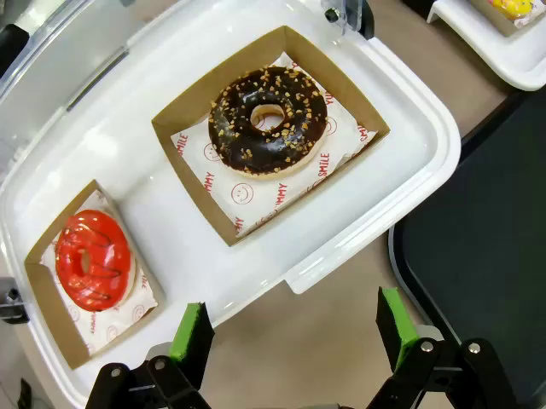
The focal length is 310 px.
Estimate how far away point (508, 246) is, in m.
0.213
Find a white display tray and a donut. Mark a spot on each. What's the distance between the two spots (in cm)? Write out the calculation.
White display tray: at (99, 142), depth: about 29.2 cm
Donut: at (264, 153), depth: about 22.0 cm
Difference across the image: about 18.3 cm
Depth difference = 29.2 - 22.0 = 7.2 cm
Distance = sqrt(difference across the image^2 + depth difference^2) = sqrt(18.3^2 + 7.2^2) = 19.7 cm
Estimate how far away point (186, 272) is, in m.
0.253
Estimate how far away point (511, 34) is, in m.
0.217
